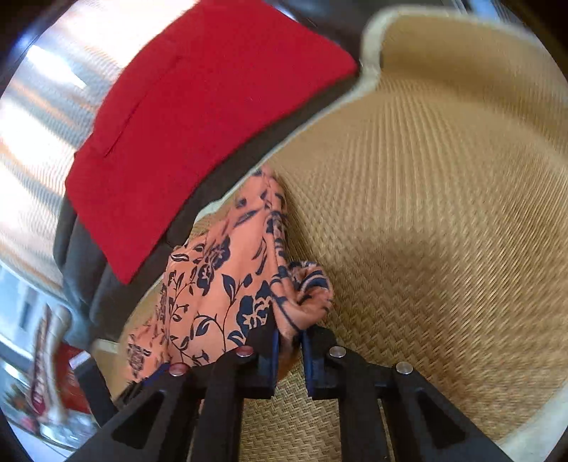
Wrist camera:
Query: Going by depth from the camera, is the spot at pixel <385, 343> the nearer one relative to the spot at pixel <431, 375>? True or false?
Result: False
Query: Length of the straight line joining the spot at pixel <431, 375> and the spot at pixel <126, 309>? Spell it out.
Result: Eight hundred seventy-two millimetres
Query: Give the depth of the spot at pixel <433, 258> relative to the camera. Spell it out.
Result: One hundred twenty-five millimetres
